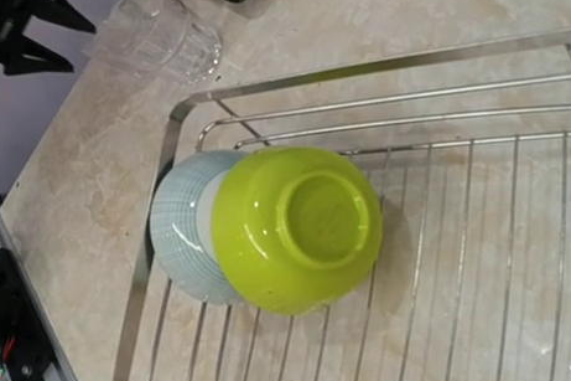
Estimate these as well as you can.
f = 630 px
[INFO] the rack seen at (470, 343) z distance from camera (centimeters): 36.1
[INFO] object width the lime bowl seen at (296, 210) (centimeters): 10.5
[INFO] estimated depth of the lime bowl seen at (296, 210) (centimeters): 36.3
